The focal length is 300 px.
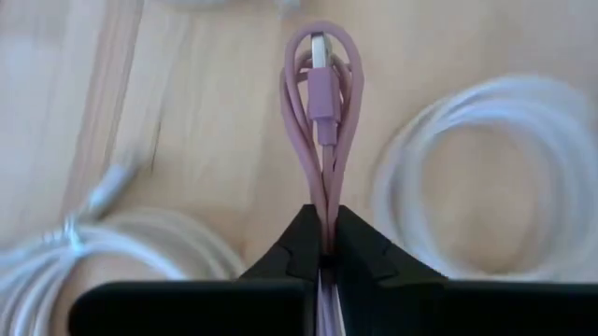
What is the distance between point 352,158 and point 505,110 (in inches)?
4.08

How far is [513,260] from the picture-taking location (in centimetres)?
19.5

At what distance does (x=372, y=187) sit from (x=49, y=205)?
20.1 centimetres

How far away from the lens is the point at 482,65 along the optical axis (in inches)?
8.06

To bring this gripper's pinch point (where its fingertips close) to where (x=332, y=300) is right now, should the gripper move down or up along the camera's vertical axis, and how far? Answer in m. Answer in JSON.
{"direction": "down", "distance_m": 0.021}

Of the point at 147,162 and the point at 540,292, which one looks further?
the point at 147,162

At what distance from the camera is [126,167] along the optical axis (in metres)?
0.184

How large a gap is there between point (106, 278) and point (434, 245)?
0.204 m

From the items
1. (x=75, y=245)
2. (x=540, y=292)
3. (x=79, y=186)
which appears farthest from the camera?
(x=79, y=186)

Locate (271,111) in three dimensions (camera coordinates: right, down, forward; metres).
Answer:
(-0.017, -0.036, 0.196)

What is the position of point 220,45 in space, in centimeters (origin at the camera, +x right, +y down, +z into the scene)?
(-5.1, -7.9, 19.8)

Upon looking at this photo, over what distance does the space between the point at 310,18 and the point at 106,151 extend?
15.7cm

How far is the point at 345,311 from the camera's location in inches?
3.32

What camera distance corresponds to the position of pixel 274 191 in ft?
0.630

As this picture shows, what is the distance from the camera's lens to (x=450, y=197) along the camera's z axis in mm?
197

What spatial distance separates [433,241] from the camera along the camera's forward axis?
0.194 meters

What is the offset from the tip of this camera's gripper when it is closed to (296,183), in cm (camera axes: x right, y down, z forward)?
(-1.1, -0.8, 8.4)

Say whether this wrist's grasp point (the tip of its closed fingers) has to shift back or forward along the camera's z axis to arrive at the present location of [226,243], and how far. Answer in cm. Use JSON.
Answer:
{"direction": "forward", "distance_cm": 7.9}

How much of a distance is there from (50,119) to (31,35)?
0.187 ft

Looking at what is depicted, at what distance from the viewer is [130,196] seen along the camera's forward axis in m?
0.187

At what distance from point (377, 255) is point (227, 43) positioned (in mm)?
175

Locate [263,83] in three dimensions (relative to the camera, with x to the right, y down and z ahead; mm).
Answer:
(-23, -54, 197)

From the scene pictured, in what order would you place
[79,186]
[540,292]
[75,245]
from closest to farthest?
[540,292]
[75,245]
[79,186]

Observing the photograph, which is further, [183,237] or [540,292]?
[183,237]

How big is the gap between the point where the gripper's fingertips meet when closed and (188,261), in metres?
0.100

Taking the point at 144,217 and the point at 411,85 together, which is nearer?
the point at 144,217

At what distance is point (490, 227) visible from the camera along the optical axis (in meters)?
0.196
